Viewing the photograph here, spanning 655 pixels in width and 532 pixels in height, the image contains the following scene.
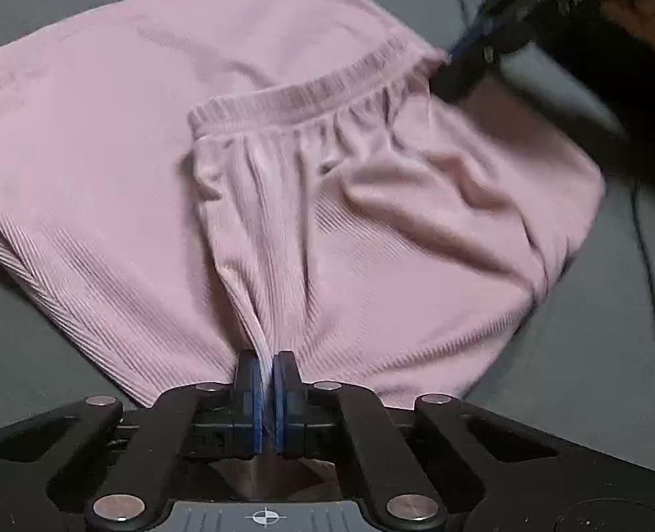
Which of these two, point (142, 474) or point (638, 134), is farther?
point (638, 134)

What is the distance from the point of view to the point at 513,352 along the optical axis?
0.21 metres

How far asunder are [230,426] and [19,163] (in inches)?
6.75

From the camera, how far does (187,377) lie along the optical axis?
0.16 m

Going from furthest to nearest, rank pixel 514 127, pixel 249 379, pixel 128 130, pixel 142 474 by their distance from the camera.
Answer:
pixel 514 127, pixel 128 130, pixel 249 379, pixel 142 474

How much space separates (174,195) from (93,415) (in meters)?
0.14

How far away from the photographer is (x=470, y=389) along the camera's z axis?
0.18 meters

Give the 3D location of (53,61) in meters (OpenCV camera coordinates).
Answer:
(-0.157, -0.119, 0.242)

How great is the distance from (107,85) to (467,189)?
0.20 metres

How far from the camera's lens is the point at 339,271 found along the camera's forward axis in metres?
0.20

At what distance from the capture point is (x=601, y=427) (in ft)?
0.66

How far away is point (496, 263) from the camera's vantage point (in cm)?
20.8

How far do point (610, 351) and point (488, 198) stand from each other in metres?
0.10

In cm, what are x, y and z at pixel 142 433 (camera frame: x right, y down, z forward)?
(-3.2, 3.1, 8.2)

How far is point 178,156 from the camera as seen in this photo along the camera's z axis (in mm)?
218

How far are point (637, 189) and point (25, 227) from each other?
37.8 cm

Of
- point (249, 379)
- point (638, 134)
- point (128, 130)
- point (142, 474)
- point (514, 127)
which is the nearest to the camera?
point (142, 474)

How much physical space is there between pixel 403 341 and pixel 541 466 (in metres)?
0.11

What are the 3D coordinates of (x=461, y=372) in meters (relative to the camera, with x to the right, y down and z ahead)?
(0.050, 0.040, 0.179)

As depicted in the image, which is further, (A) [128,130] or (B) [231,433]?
(A) [128,130]

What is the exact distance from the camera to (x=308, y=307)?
0.18 meters

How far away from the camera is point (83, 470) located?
73 mm

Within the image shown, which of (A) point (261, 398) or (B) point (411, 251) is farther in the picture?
(B) point (411, 251)
